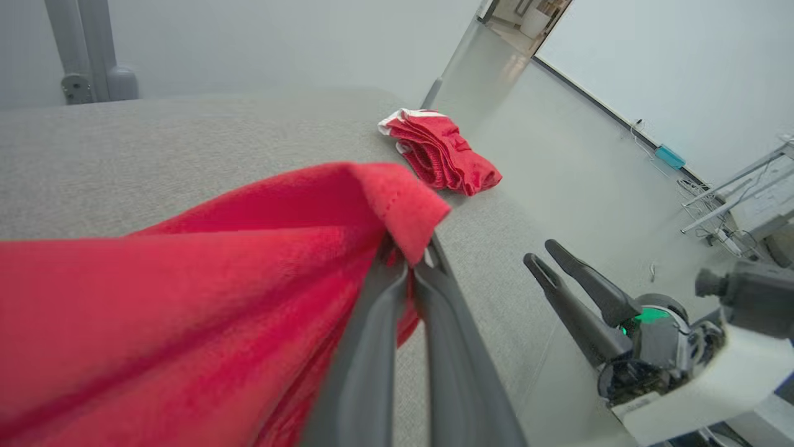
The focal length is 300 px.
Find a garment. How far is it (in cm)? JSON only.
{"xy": [450, 166], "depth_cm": 38.1}
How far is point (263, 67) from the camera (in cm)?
68.0
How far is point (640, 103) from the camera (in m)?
2.898
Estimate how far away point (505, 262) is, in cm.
38.6
